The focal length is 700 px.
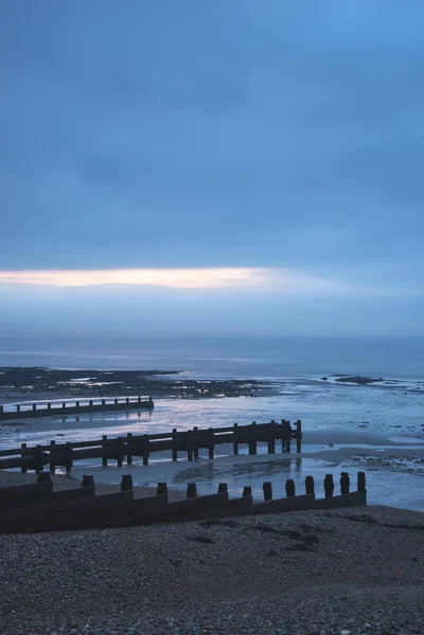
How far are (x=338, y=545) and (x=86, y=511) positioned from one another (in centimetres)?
560

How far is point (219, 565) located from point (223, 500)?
4432mm

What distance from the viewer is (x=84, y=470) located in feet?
93.2

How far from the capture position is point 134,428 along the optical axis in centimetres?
4459

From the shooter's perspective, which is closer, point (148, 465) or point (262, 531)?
point (262, 531)

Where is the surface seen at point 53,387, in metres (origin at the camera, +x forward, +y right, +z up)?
(75.19, -17.11, -7.61)

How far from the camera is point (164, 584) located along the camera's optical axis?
37.8 feet

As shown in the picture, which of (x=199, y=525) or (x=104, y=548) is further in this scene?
(x=199, y=525)

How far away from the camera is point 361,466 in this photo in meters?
31.3

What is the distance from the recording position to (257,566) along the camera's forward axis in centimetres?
1317

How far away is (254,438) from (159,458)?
200 inches

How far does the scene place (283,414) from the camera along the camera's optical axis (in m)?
55.3

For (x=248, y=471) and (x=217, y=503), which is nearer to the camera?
(x=217, y=503)

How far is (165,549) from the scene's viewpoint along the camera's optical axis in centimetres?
1320

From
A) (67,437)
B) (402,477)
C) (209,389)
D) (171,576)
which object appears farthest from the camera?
(209,389)

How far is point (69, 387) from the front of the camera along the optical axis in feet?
247

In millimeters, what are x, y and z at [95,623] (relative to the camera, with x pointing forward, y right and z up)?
(9414, -1569, -4148)

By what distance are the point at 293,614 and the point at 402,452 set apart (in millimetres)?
27555

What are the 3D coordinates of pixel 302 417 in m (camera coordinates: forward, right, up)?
(53.41, 6.95, -7.68)

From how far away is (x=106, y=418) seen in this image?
161 feet

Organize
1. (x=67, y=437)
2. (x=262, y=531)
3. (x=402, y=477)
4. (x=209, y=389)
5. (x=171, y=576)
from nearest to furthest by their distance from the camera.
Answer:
(x=171, y=576)
(x=262, y=531)
(x=402, y=477)
(x=67, y=437)
(x=209, y=389)

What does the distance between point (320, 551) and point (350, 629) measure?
5273 millimetres

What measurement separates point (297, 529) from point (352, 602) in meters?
5.05
